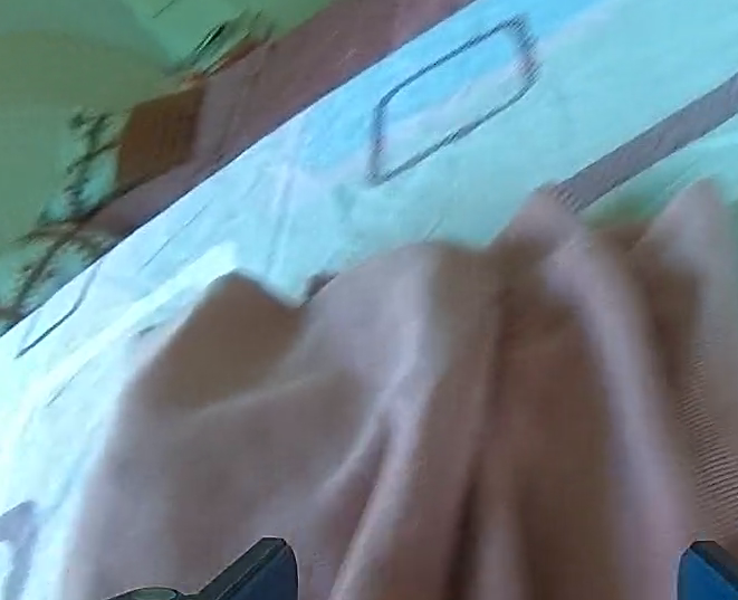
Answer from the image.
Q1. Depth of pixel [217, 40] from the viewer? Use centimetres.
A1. About 248.4 cm

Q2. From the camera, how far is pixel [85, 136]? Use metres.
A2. About 1.976 m

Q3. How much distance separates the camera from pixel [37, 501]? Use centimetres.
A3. About 48.7 cm

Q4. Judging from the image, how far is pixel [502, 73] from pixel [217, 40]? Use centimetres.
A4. About 222.5 cm

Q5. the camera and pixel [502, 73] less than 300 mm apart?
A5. No

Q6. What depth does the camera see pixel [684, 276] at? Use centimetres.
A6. About 24.2 cm

